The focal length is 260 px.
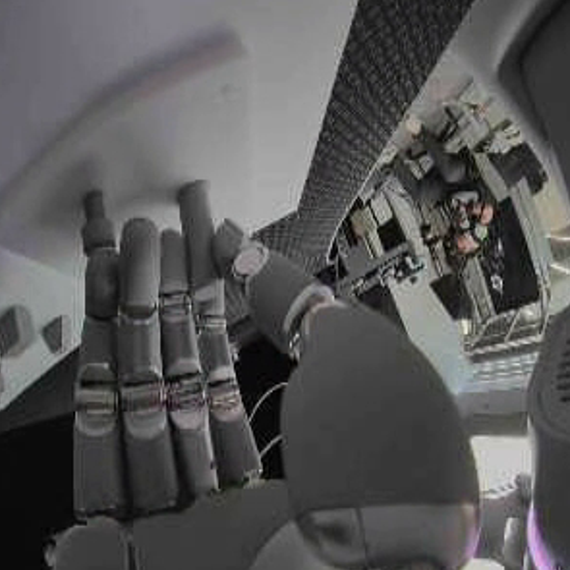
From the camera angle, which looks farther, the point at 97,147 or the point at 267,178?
the point at 267,178

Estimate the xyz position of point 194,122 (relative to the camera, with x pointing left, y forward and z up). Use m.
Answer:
(0.036, 0.097, 0.055)

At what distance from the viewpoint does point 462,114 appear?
1906 mm

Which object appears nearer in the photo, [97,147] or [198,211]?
[97,147]

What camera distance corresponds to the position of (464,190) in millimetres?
2029

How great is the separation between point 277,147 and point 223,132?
4.5 centimetres

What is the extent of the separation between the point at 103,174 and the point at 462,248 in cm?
273.4

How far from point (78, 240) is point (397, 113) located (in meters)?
0.227

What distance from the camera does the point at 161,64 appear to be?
0.224 feet

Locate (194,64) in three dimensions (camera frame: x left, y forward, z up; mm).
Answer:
(30, 76, 62)

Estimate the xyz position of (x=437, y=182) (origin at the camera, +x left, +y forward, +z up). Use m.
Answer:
(-1.331, 2.030, 0.748)

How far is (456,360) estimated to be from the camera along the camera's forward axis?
3.059 metres

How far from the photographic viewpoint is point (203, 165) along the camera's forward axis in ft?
0.403

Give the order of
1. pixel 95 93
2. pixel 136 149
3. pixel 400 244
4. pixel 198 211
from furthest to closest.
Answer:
pixel 400 244 → pixel 198 211 → pixel 136 149 → pixel 95 93

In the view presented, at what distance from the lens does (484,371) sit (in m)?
2.845

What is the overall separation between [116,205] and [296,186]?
142mm

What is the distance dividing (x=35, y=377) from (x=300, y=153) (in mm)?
308

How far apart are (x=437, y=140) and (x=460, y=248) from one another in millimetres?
821

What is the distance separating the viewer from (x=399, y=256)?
1268mm

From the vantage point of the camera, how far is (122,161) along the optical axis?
8.7 centimetres

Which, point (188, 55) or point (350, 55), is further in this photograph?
point (350, 55)

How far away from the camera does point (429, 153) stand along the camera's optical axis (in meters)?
1.989

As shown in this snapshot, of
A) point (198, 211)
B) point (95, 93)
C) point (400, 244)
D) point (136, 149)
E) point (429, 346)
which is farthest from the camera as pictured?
point (429, 346)
